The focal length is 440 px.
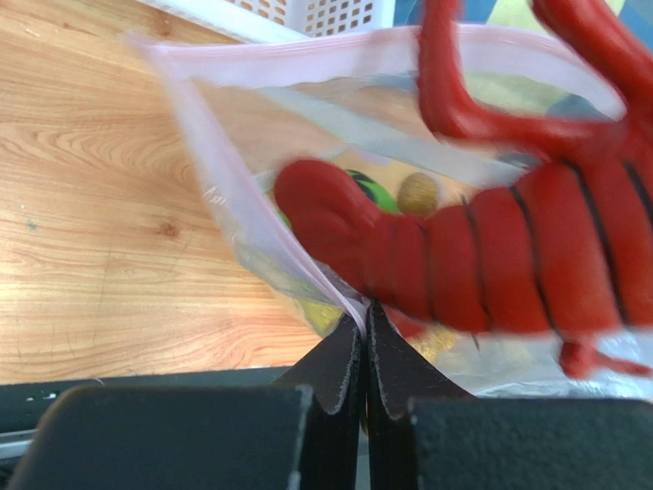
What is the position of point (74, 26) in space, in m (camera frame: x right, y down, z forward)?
(-0.179, -0.157, 0.333)

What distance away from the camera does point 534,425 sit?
0.100 ft

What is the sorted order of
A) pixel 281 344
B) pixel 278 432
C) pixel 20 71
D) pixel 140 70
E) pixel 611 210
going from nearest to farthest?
pixel 278 432, pixel 611 210, pixel 20 71, pixel 140 70, pixel 281 344

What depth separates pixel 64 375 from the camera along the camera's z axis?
0.334 m

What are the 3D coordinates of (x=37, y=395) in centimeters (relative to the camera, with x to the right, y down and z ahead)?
(-20.3, 10.7, 32.8)

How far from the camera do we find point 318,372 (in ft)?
0.279

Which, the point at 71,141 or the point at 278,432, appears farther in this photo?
the point at 71,141

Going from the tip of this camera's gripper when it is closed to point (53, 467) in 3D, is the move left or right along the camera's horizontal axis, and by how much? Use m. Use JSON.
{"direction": "left", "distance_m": 0.032}

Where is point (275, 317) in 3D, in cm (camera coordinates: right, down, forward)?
(-4.7, 6.8, 42.2)

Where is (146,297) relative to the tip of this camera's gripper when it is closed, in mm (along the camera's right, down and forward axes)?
(-154, 21, 213)

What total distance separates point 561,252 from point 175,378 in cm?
34.0

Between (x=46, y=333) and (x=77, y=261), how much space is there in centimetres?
5.3

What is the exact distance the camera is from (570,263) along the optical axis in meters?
0.110

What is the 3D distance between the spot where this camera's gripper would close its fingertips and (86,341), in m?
0.274

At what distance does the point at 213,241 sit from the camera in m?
0.389

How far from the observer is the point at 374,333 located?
10.8 cm

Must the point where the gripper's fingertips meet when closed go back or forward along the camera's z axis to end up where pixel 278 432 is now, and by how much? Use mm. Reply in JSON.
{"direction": "back", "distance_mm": 116}

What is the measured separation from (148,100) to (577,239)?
34.1 centimetres

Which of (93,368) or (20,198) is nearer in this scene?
(20,198)

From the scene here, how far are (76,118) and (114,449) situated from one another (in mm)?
360

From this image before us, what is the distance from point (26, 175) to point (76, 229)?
0.152ft

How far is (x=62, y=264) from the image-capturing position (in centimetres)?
33.2

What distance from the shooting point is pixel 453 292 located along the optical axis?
0.123 m

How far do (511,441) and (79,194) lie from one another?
365 mm

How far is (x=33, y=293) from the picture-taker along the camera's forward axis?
1.061ft

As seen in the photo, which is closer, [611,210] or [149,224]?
[611,210]

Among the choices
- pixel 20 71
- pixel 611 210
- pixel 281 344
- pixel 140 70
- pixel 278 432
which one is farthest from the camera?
pixel 281 344
